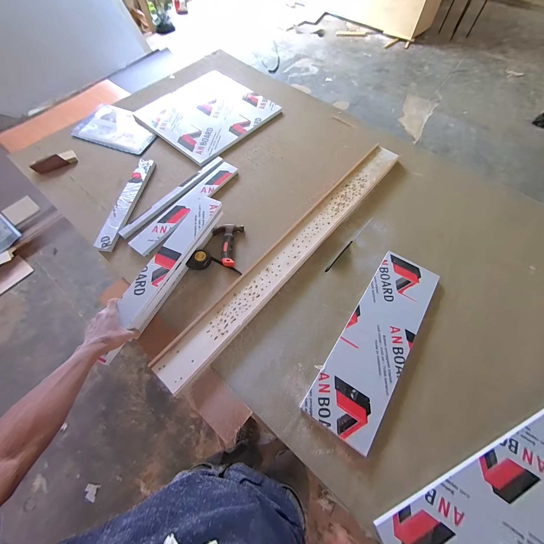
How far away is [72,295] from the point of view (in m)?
1.504

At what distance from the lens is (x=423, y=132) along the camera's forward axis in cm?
214.6

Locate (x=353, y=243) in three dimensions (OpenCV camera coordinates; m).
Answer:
(0.277, -0.099, 0.815)

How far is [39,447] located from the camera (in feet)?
1.197

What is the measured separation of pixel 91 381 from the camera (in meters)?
1.278

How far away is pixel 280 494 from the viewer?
528 millimetres

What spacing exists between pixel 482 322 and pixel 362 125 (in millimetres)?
892

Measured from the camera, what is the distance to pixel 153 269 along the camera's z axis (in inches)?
26.77

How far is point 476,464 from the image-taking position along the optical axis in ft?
1.740

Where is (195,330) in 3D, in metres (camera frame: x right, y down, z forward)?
(-0.212, 0.163, 0.659)

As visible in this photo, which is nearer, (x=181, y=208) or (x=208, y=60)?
(x=181, y=208)

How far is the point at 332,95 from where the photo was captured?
2362mm

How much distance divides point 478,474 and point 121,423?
4.591ft

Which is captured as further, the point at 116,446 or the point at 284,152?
the point at 116,446

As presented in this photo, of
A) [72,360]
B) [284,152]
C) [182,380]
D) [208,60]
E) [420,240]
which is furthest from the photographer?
[208,60]

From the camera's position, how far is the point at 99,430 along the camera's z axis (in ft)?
3.856

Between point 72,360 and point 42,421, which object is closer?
point 42,421

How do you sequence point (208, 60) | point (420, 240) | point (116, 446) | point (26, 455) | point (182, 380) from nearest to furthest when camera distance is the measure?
point (26, 455) → point (182, 380) → point (420, 240) → point (116, 446) → point (208, 60)

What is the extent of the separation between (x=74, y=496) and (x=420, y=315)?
1630 mm

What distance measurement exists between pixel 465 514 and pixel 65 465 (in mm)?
1565

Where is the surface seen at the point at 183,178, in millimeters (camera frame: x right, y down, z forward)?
(-343, -359, 921)

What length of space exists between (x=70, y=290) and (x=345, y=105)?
2750 millimetres

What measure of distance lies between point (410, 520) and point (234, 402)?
0.430m
